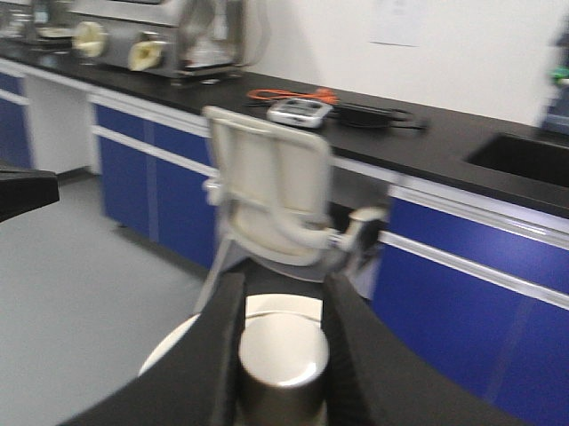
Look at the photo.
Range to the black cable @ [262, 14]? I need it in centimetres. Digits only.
208.4
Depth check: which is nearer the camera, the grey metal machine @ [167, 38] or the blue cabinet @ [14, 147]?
grey metal machine
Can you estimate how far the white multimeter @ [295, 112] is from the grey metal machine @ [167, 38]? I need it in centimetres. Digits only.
73.6
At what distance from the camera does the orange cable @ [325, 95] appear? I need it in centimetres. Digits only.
174.4
